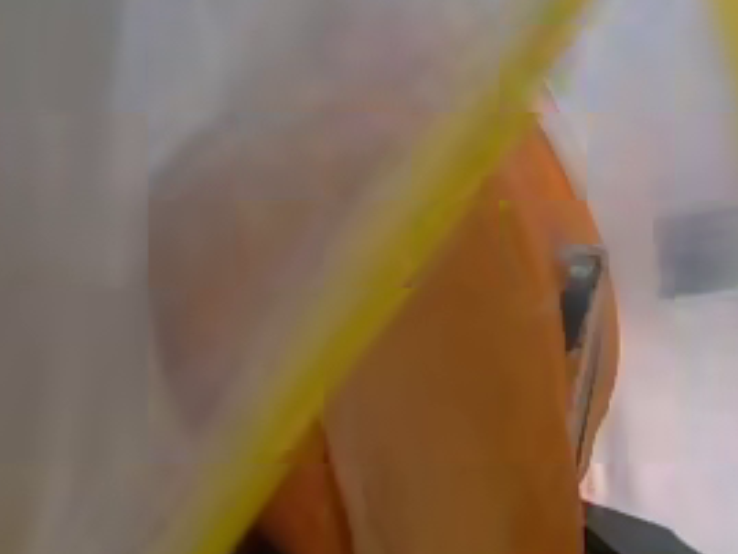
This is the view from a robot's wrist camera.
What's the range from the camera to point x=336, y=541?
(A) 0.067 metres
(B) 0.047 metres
(A) 0.067 metres
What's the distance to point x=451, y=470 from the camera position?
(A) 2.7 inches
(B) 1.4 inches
(A) 2.7 inches
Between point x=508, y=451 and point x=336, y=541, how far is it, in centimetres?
1.3 centimetres
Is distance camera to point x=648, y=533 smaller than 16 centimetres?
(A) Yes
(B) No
(A) Yes
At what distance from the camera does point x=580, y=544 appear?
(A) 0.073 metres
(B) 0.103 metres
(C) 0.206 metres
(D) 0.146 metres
(A) 0.073 metres
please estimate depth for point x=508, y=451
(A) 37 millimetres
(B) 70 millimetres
(B) 70 millimetres
